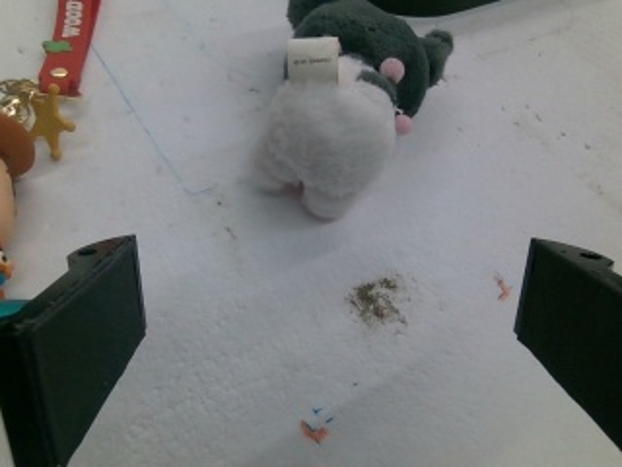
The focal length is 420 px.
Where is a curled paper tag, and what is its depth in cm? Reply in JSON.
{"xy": [311, 53], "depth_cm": 14.3}
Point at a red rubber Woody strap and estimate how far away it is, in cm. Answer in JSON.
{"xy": [65, 49], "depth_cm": 21.0}
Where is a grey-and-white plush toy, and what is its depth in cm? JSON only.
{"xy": [337, 121], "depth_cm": 14.1}
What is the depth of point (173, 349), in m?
0.143
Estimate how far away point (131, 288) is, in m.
0.090
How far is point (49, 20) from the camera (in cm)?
23.0
